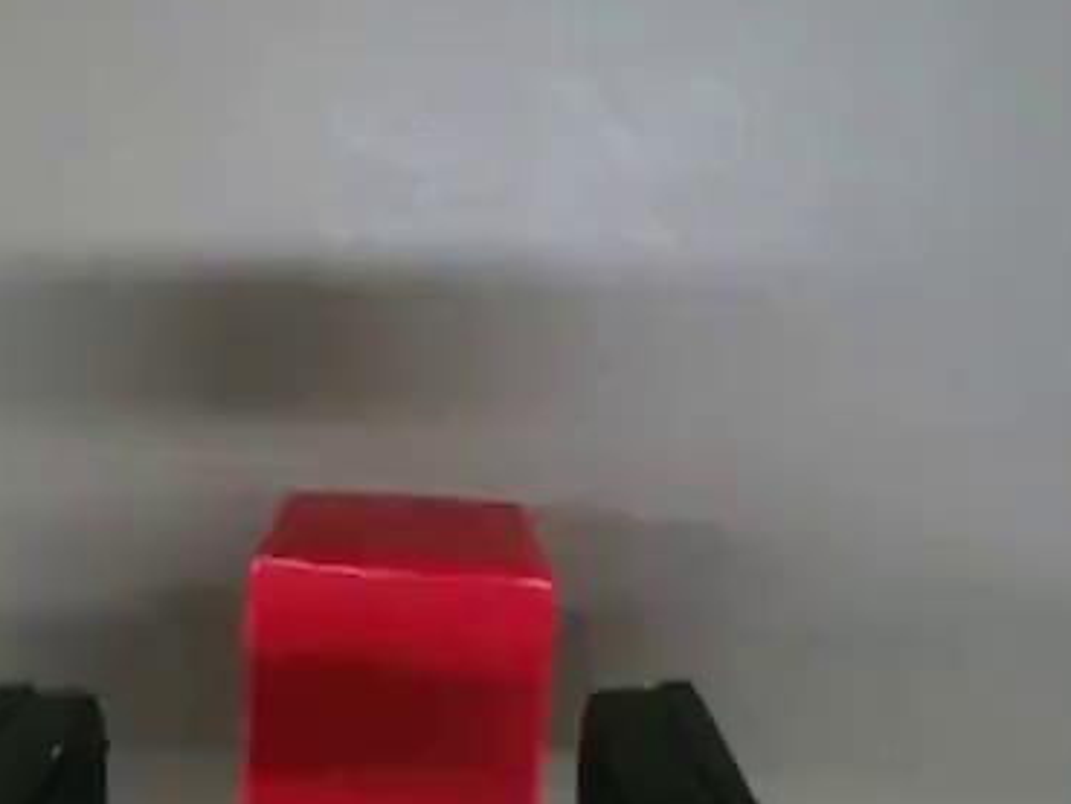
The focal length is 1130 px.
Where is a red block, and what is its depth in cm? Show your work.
Location: (401, 608)
Opposite edges: (246, 664), (551, 678)
Apparent size = sqrt((551 - 246)^2 + (678 - 664)^2) = 305 px
Actual size ≈ 4.8 cm
Distance = focal length * actual size / apparent size = 1130 * 4.8 / 305 = 17.8 cm
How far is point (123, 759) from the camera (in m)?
0.229
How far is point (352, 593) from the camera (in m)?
0.173
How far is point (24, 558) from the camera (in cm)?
22.4
